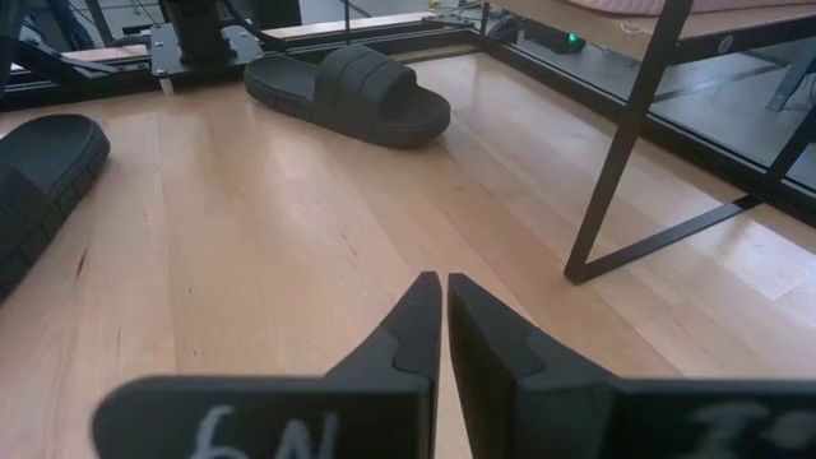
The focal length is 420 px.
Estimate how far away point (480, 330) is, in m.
0.075
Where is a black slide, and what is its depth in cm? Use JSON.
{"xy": [358, 94], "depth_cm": 37.6}
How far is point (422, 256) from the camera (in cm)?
27.8
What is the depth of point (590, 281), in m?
0.264
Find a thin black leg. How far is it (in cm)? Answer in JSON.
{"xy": [604, 190], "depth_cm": 22.0}
